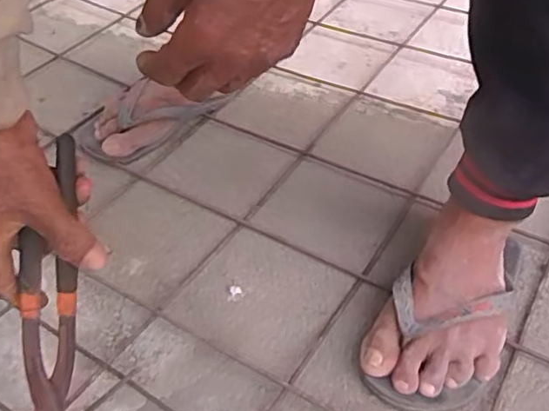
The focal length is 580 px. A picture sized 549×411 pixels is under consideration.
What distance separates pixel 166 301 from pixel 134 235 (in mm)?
106

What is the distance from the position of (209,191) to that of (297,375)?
27.6 centimetres

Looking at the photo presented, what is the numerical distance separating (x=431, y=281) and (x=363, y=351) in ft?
0.28

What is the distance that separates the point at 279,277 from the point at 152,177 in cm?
22.6

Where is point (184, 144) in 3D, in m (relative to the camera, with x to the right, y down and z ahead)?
(-0.121, -0.082, 0.775)

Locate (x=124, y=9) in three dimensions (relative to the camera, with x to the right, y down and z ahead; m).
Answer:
(-0.294, -0.384, 1.112)

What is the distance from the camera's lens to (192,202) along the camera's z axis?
2.284ft

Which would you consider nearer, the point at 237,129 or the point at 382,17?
the point at 237,129

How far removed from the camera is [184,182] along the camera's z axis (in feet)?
2.39

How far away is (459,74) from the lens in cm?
92.6

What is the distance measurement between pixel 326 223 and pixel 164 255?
0.19 m

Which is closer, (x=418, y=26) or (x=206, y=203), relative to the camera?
(x=206, y=203)

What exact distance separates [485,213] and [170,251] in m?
0.32

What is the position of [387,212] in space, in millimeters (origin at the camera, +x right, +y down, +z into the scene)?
(132, 7, 697)

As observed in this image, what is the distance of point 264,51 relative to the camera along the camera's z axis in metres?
0.35

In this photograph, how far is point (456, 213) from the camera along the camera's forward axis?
0.55 m

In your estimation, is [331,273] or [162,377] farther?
[331,273]

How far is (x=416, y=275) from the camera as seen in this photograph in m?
0.54

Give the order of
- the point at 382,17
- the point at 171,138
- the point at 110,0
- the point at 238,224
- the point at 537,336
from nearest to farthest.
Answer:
1. the point at 537,336
2. the point at 238,224
3. the point at 171,138
4. the point at 382,17
5. the point at 110,0

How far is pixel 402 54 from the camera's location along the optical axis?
92.5 centimetres

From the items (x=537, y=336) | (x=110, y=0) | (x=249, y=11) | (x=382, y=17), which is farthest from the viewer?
(x=110, y=0)

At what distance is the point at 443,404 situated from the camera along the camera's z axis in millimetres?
502

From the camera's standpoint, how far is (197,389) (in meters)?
0.52
